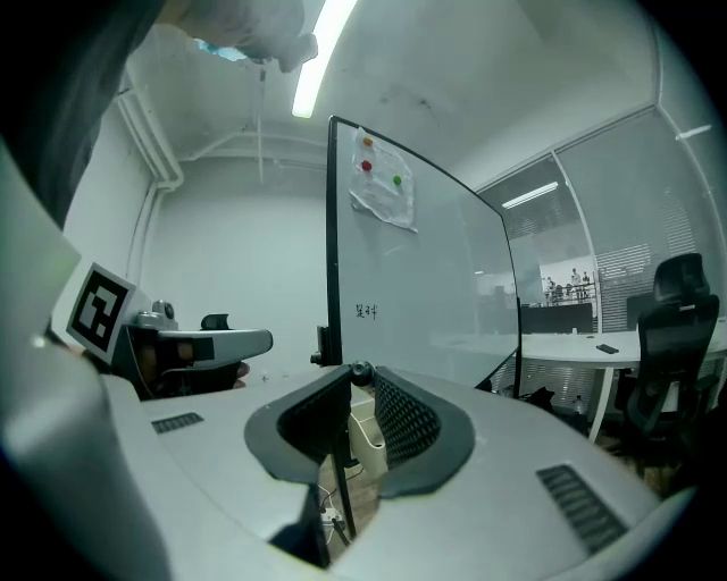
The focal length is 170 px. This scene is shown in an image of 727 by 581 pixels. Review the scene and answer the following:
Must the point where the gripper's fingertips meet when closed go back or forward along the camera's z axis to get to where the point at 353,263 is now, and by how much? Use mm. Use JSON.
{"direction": "forward", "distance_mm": 233}

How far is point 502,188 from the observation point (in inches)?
55.24

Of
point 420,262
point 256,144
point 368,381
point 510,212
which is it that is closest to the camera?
point 368,381

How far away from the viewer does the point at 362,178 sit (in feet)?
1.25

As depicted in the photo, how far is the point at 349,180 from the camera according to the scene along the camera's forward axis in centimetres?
36.2

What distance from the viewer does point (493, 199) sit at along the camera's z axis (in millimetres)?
1530

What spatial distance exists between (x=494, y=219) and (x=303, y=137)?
2648 millimetres

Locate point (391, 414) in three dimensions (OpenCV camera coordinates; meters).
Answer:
(0.015, 0.070, 0.081)

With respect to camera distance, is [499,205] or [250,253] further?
[250,253]

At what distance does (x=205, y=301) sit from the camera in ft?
5.33

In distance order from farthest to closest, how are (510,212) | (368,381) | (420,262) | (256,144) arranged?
(256,144), (510,212), (420,262), (368,381)

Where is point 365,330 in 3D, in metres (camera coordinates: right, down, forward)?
(0.001, 0.088, 0.332)

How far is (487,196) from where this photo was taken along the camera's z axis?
1.59 meters

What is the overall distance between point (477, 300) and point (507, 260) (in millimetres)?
567

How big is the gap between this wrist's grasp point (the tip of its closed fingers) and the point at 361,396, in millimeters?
265

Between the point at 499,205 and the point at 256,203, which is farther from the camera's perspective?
the point at 256,203

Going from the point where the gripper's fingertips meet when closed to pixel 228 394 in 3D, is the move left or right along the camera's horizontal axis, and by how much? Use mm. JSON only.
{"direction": "left", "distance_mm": 51}

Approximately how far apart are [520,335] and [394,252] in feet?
3.73

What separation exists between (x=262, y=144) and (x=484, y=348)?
3289 millimetres

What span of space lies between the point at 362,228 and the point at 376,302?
16.1 cm

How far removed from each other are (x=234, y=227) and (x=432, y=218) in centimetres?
244.5

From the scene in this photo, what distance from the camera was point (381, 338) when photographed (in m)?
0.35

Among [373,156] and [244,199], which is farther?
[244,199]

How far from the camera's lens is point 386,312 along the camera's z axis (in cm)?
36.4

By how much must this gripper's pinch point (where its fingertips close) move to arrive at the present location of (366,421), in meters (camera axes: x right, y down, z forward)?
(0.010, 0.173, 0.137)

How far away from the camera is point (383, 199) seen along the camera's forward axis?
403 millimetres

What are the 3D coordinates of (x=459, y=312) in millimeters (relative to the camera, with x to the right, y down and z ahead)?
(307, 85, 512)
